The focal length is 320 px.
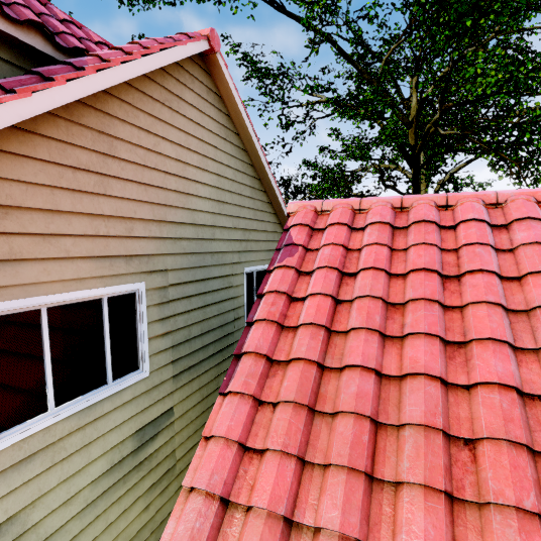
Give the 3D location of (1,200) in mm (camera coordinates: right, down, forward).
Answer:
(-2478, -642, 3139)

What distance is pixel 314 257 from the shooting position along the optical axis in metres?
4.25

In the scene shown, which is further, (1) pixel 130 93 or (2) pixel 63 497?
(1) pixel 130 93

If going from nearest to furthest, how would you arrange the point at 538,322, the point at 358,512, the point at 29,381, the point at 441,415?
1. the point at 358,512
2. the point at 441,415
3. the point at 538,322
4. the point at 29,381

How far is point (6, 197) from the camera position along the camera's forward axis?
318cm

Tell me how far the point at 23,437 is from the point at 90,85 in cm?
372

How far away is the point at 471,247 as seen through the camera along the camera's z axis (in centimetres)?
353

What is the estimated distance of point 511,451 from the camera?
221cm

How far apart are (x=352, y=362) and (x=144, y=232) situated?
3.41 meters

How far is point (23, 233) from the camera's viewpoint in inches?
131

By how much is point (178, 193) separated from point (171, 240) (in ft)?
2.61

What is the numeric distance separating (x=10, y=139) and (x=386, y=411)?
13.9 ft

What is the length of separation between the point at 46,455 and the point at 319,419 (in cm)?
299

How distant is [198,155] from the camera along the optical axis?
19.2ft

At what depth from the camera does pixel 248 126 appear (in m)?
6.97

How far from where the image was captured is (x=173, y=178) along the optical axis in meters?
5.26

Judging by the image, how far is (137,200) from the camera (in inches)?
182

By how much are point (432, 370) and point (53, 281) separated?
3916 mm

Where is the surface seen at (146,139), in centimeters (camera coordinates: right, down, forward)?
(-175, -185, 475)

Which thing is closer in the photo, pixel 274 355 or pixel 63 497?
pixel 274 355

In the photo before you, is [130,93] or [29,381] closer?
[29,381]

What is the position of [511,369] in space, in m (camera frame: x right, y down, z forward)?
(2.01, 0.83, 2.57)

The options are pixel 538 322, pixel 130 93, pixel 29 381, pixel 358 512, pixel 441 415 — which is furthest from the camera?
pixel 130 93
